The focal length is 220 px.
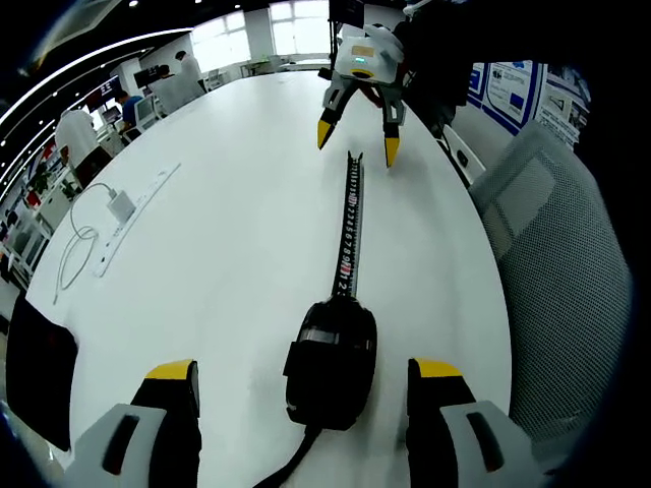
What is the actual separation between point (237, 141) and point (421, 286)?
44.4 centimetres

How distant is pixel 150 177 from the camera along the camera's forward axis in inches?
14.56

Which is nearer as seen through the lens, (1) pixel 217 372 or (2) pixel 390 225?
(1) pixel 217 372

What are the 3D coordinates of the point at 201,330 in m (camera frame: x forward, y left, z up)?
(0.184, 0.108, -0.071)

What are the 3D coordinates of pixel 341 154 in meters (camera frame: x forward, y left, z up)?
(0.345, -0.050, 0.182)

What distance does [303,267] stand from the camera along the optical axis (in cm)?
22.0

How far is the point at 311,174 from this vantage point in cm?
31.1

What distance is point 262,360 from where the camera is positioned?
17.0 cm

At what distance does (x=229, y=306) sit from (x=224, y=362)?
56mm

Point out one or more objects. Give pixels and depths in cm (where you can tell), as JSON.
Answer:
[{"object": "case", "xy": [333, 356], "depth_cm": 9.4}, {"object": "grey mesh chair", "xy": [570, 264]}]

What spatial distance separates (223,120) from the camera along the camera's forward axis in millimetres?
523

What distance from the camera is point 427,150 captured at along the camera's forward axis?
0.363 m

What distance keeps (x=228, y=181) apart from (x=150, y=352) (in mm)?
271

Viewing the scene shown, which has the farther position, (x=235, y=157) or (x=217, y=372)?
(x=235, y=157)

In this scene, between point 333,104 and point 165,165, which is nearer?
point 333,104

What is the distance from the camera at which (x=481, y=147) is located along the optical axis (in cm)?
120.1

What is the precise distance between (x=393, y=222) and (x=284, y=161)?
0.208 metres

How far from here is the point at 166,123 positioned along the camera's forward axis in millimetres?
668
